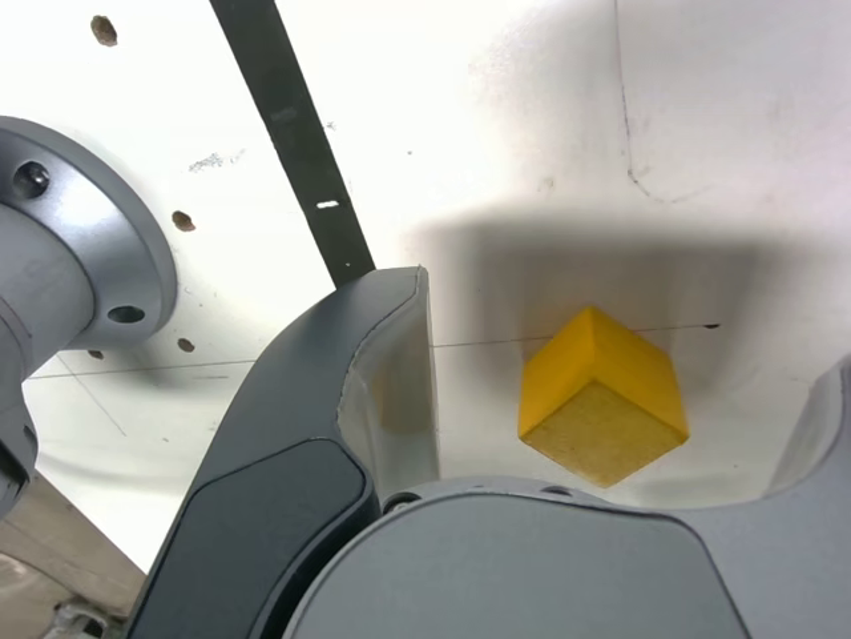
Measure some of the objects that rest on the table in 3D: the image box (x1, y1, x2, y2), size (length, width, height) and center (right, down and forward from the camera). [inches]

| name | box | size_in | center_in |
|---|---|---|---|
| yellow cube | [519, 308, 689, 487] | [1.6, 1.6, 1.6] | [2.4, 1.0, 7.4] |

